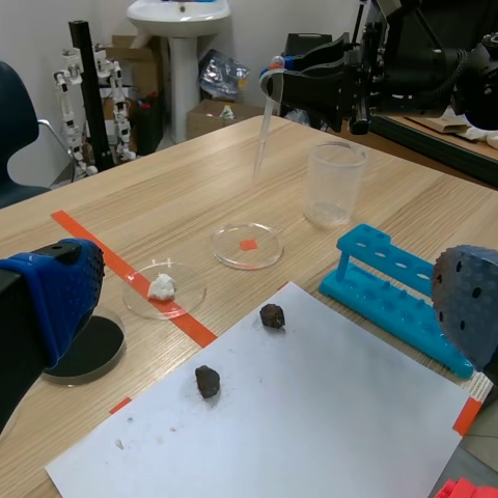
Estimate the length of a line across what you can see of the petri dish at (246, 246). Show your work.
True span ≈ 9.0 cm
Opposite edges: (212, 246), (282, 246)
Span in the image = 282 - 212 = 70 px
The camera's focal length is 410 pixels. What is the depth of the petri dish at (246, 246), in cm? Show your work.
Distance = focal length × true span / span in the image = 410 × 9.0 / 70 = 52.7 cm
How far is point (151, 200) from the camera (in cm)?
60.4
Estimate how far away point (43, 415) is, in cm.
33.4
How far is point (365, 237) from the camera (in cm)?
41.4
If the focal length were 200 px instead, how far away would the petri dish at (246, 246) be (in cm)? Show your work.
Distance = focal length × true span / span in the image = 200 × 9.0 / 70 = 25.7 cm
